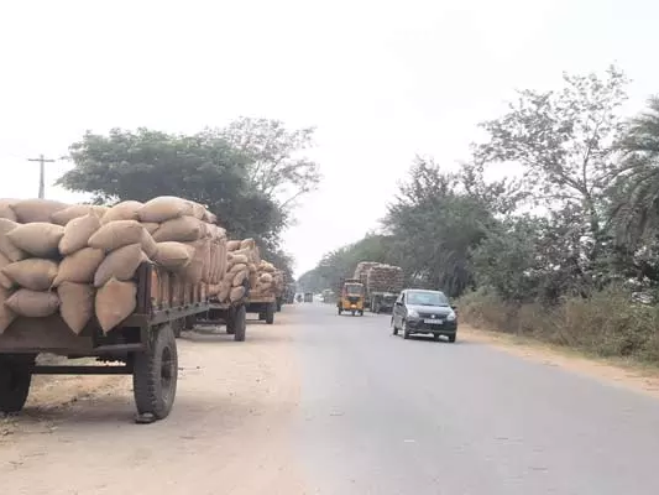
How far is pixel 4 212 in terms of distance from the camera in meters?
9.12

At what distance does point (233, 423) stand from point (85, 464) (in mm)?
2546

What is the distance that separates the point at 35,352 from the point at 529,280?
2240 cm

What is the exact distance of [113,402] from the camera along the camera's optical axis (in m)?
10.9

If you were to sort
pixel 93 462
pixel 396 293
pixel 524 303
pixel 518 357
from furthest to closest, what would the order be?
pixel 396 293 → pixel 524 303 → pixel 518 357 → pixel 93 462

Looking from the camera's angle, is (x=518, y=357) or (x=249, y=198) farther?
(x=249, y=198)

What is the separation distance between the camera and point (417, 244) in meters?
45.4

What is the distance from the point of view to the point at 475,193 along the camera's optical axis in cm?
4344

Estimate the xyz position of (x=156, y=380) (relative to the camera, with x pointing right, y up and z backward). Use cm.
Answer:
(-194, -149, -923)

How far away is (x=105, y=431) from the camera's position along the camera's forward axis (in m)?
8.73

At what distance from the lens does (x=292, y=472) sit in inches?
276

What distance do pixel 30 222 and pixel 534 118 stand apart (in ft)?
97.0

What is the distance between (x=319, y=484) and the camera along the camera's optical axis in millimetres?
6578

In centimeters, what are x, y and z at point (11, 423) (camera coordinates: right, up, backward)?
(-348, -193, -899)

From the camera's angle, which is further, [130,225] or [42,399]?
[42,399]

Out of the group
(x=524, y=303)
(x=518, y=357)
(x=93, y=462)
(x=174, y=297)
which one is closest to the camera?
(x=93, y=462)

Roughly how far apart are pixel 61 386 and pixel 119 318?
4.49 m

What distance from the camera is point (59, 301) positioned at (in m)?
8.40

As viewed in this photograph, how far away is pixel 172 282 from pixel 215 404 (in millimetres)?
1960

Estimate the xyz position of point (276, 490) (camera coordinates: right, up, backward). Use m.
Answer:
(-0.41, -1.87, -6.36)

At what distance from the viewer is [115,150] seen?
33487 millimetres

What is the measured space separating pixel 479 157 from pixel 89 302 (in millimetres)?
32356

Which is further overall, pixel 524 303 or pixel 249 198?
pixel 249 198
